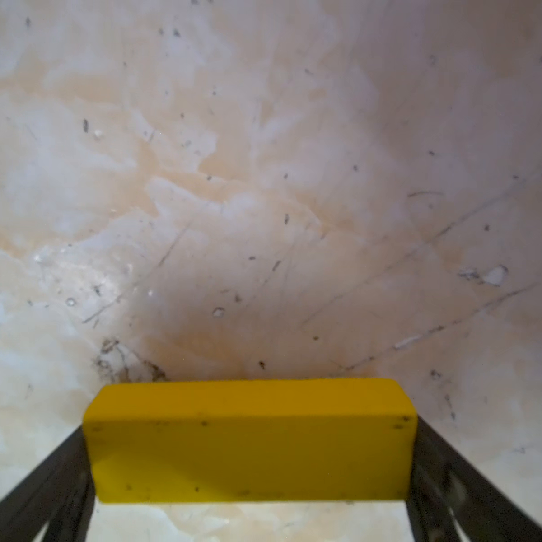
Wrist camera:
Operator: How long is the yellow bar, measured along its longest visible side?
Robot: Around 8.9 centimetres, longest side.
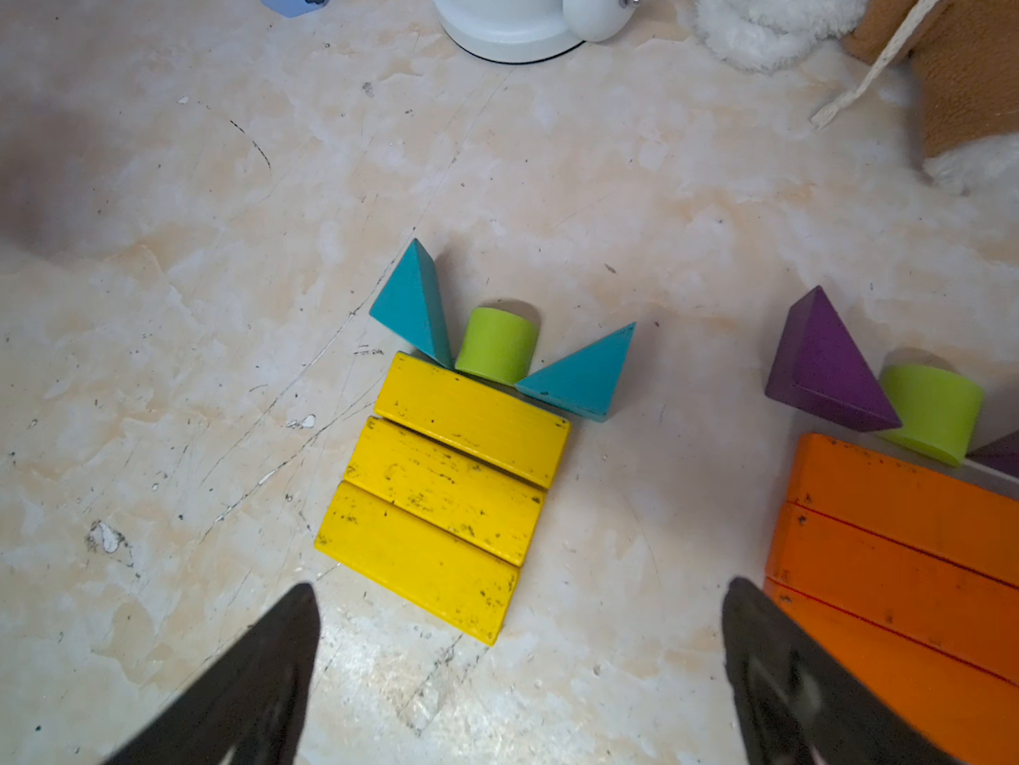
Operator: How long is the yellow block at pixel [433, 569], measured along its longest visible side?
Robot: Around 8.9 centimetres, longest side.
